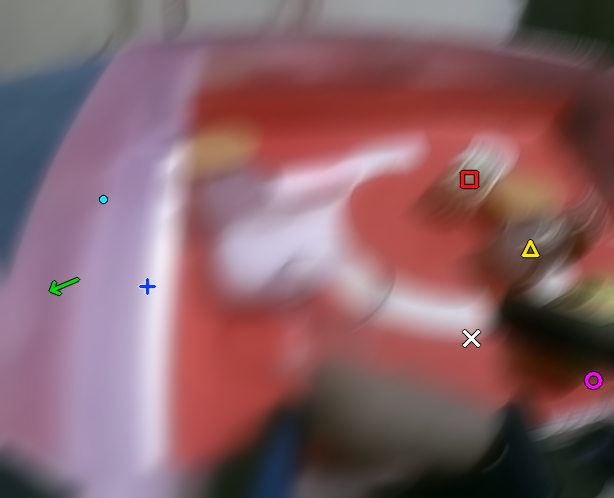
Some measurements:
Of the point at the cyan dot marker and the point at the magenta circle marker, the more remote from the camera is the point at the cyan dot marker.
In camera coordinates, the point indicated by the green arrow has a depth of 15 cm.
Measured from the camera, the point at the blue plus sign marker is 21 cm away.
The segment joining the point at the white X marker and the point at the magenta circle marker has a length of 6 cm.
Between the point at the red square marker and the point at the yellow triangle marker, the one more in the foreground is the point at the yellow triangle marker.
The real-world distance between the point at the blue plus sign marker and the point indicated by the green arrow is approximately 6 cm.
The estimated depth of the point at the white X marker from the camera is 19 cm.
